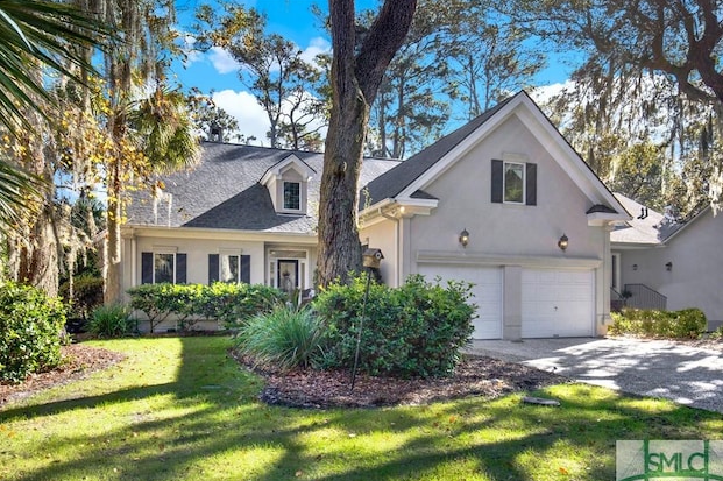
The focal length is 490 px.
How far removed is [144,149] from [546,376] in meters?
11.2

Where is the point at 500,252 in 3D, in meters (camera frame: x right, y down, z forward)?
(3.66, 0.31, 12.90)

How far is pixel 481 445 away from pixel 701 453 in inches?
76.3

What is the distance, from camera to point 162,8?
980 centimetres

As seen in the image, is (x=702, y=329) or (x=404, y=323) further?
(x=702, y=329)

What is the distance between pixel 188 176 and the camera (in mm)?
17030

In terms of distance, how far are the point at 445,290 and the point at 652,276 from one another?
15.0 m

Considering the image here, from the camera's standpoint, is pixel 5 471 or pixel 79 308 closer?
pixel 5 471

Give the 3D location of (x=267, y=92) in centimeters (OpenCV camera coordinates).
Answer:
(-532, -834, 2760)

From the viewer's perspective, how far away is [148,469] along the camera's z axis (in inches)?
152

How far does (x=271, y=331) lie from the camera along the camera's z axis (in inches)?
316

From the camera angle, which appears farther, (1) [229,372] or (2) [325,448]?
(1) [229,372]

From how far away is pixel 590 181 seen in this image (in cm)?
1369

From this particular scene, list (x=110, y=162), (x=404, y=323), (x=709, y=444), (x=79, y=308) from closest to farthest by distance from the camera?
(x=709, y=444) < (x=404, y=323) < (x=110, y=162) < (x=79, y=308)

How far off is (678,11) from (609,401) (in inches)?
409

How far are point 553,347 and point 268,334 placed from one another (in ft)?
22.8

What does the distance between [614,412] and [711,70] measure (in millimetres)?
9958

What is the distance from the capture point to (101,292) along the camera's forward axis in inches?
631

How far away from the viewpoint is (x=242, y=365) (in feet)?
27.5

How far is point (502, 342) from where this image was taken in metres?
12.2

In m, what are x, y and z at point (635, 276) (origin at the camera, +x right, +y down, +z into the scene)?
(11.13, 1.47, 19.83)

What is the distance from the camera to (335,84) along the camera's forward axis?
940cm

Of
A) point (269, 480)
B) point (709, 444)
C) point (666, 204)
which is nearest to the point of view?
point (269, 480)
